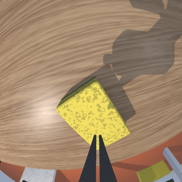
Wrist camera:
Q: Find how much the sponge is above or below the end effector axis, per the wrist camera.
A: 0.010 m up
Q: Depth to the sponge, please.
[a] 0.034 m
[b] 0.240 m
[c] 0.065 m
[d] 0.125 m
A: d
Q: How far left/right must the TCP travel to sit in line with the sponge?
A: 0.006 m to the left
